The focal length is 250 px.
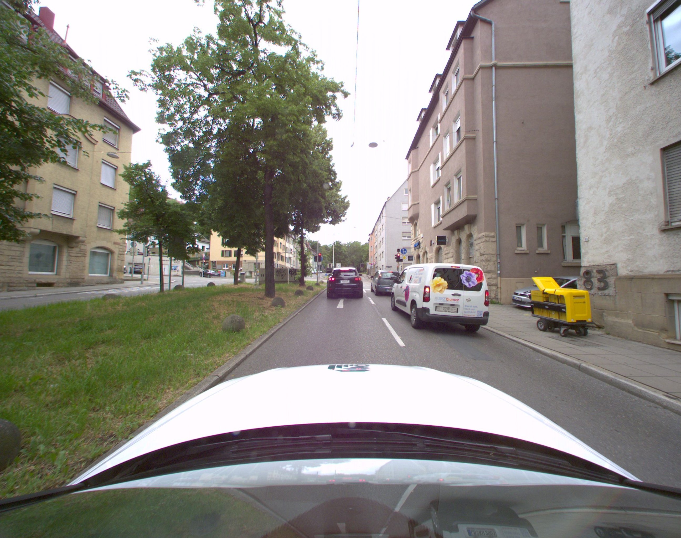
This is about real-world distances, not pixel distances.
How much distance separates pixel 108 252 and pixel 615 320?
28.5 metres

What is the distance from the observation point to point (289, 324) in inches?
285

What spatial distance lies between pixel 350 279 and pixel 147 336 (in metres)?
9.45

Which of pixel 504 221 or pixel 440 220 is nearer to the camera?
pixel 504 221

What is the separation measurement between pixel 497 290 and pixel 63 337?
14220 mm

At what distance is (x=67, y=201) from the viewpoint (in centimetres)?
1610

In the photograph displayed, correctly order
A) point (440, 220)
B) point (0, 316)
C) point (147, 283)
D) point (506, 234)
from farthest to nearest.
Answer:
point (147, 283), point (440, 220), point (506, 234), point (0, 316)

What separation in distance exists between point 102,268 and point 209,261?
41.5m

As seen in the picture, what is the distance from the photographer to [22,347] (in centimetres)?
372

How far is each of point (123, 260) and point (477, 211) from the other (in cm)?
2601

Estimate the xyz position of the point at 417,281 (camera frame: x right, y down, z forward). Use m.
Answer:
(2.04, 0.40, 7.24)

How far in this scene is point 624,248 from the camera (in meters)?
6.05

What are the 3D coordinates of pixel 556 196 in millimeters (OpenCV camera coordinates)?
(10189, -3371, 12307)

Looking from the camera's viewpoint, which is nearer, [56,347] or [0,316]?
[56,347]

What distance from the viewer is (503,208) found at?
40.5ft

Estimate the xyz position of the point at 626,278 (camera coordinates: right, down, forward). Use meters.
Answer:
(6.55, 0.26, 5.93)

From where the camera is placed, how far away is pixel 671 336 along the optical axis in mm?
5202

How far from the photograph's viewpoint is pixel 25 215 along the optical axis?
225 inches

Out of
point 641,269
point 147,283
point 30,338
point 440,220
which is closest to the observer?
point 30,338

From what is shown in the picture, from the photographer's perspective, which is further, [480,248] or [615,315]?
[480,248]

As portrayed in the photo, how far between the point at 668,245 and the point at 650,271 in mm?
611

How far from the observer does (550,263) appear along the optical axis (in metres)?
12.1

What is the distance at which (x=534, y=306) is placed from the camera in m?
7.24
